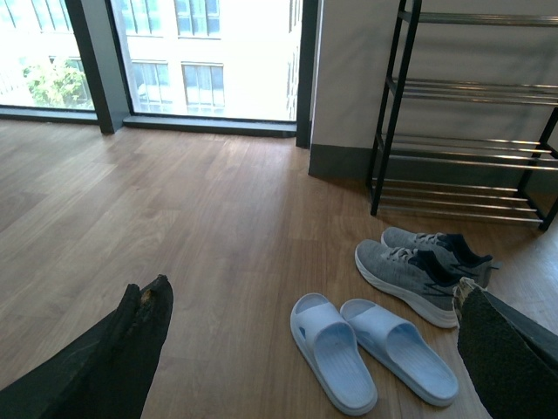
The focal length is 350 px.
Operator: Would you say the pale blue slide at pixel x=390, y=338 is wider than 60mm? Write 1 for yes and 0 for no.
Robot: 1
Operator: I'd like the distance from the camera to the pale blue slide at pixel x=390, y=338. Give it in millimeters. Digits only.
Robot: 613
